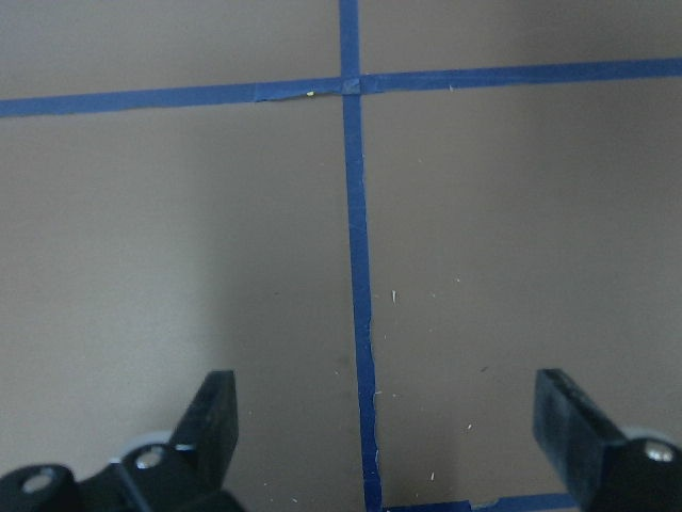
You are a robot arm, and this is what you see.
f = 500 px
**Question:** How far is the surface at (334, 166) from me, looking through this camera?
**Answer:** About 265 mm.

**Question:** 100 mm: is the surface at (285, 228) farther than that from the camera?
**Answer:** Yes.

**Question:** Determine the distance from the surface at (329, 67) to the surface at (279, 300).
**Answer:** About 126 mm.

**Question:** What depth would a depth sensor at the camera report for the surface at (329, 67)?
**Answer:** About 261 mm.

